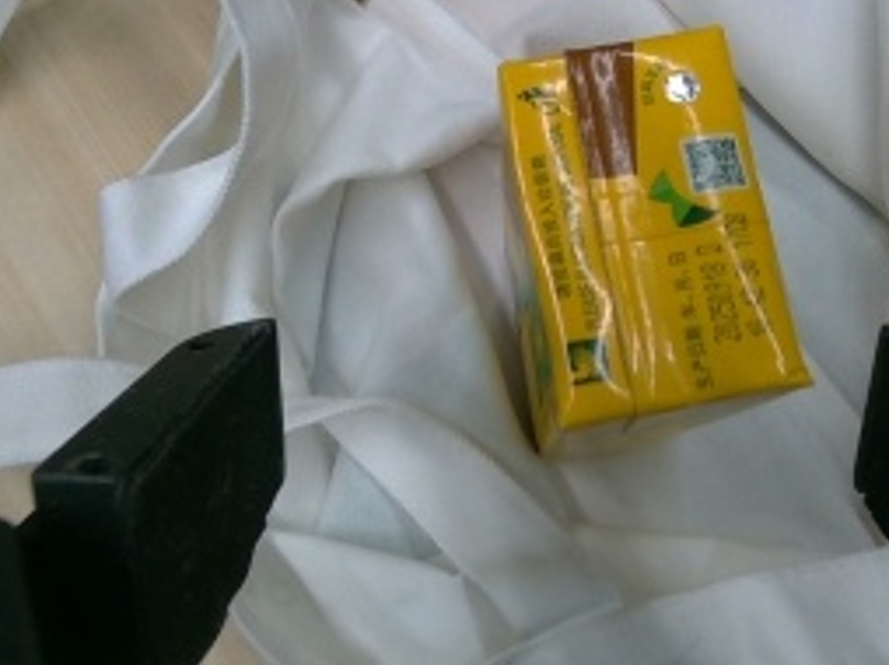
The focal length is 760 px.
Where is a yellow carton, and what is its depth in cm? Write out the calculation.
Position in the image: (652, 313)
Endpoints: (583, 52), (673, 408)
Apparent size = √((673 − 583)² + (408 − 52)²) = 367 px
Real size ≈ 6.1 cm
Distance = focal length × real size / apparent size = 760 × 6.1 / 367 = 12.6 cm
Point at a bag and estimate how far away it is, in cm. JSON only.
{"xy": [659, 582], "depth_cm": 17.3}
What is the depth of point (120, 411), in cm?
7.4
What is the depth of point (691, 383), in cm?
11.6
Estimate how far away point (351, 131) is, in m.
0.200
